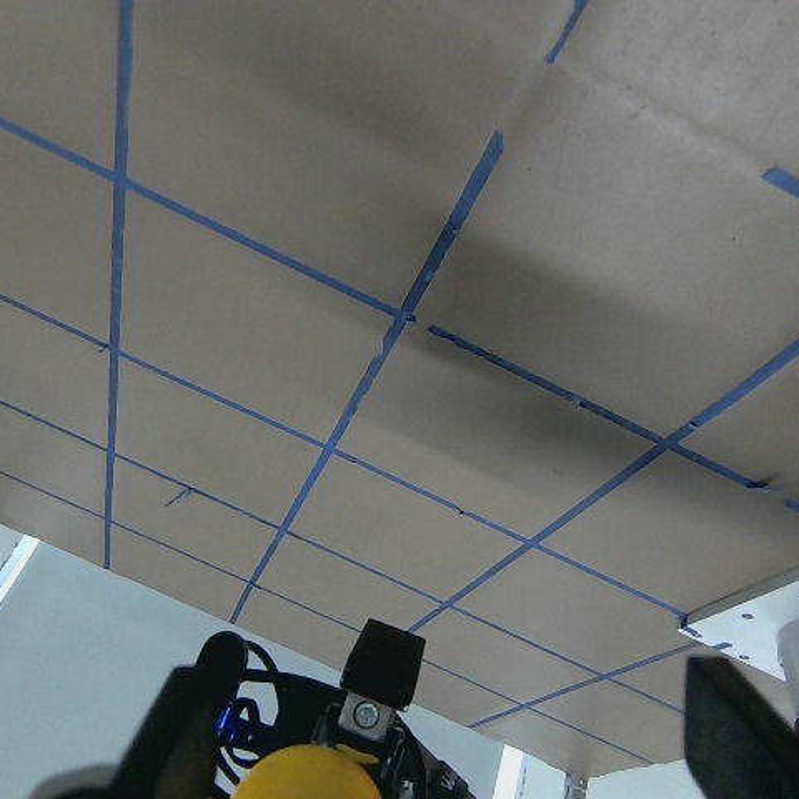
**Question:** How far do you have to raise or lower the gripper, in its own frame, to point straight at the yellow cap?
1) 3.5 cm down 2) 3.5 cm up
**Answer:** 1

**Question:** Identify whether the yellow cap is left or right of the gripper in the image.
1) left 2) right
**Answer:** 1

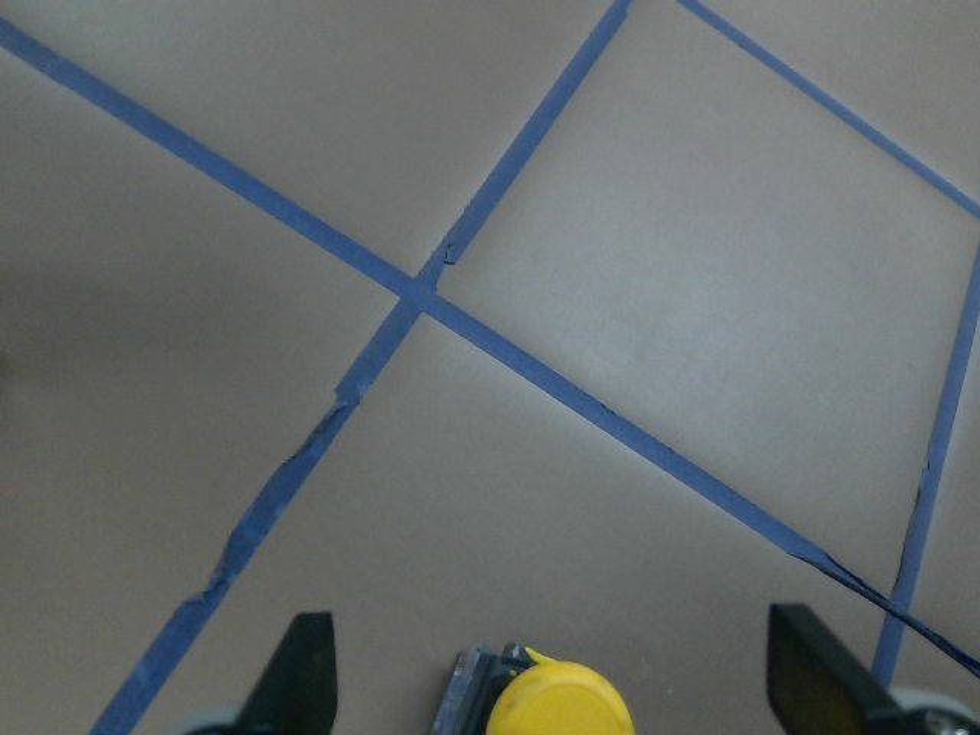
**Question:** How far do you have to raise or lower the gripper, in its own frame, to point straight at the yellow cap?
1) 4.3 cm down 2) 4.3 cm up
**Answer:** 1

